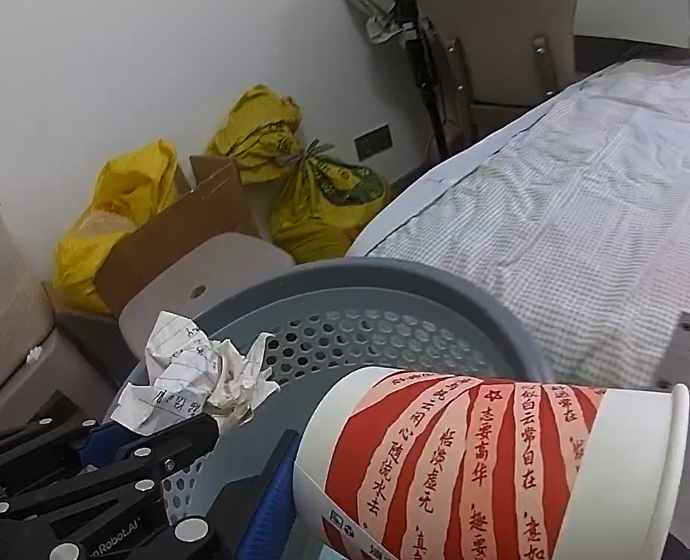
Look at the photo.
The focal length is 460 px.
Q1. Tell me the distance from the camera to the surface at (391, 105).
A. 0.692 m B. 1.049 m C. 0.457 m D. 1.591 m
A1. D. 1.591 m

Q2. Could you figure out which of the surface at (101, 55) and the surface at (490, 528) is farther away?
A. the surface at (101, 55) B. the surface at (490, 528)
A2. A. the surface at (101, 55)

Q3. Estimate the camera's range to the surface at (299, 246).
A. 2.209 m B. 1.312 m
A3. B. 1.312 m

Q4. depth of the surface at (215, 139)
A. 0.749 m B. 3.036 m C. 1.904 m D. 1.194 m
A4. D. 1.194 m

